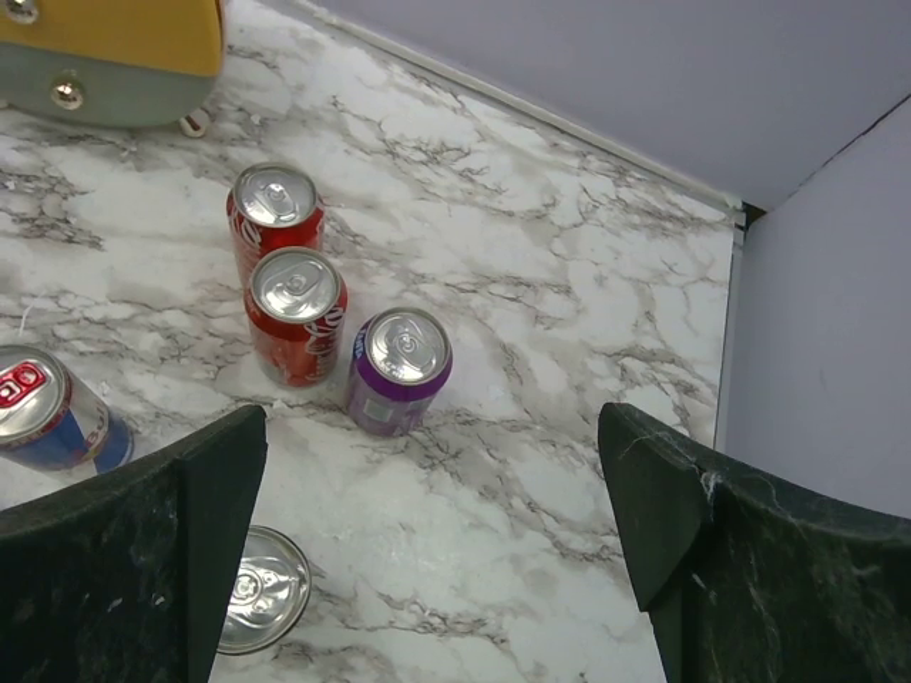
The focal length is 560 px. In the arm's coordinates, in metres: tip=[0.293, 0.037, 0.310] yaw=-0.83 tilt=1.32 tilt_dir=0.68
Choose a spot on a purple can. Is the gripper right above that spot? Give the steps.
Purple can: pixel (400, 370)
Going straight down, the gripper lands at: (344, 536)
Offset right in the image ≈ 0.020 m
Offset up in the image ≈ 0.085 m
Image right, in the arm's axes = (cos(yaw), sin(yaw)) = (cos(-0.83), sin(-0.83)) = (0.675, -0.738)
Image up, in the arm's axes = (-sin(yaw), cos(yaw)) = (0.738, 0.675)
Move = offset right · image right + offset up · image up = 0.020 · (0.675, -0.738) + 0.085 · (0.738, 0.675) = (0.076, 0.043) m
New position = tip + move = (0.293, 0.037) + (0.076, 0.043) = (0.369, 0.080) m
Distance to move = √(0.076² + 0.043²) = 0.087 m
Lined up (within 0.02 m)? 0.087 ≥ 0.02, so no
